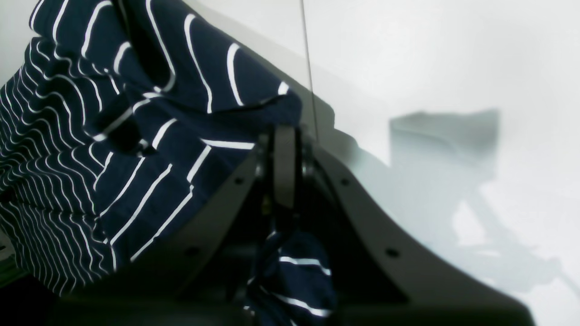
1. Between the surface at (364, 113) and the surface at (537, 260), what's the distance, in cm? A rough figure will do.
11 cm.
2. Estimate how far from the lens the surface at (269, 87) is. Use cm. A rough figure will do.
13 cm.
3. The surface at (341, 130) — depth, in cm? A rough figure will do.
14 cm.
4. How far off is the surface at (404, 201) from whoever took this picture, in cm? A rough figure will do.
13 cm.
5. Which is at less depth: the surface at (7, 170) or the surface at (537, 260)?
The surface at (537, 260).
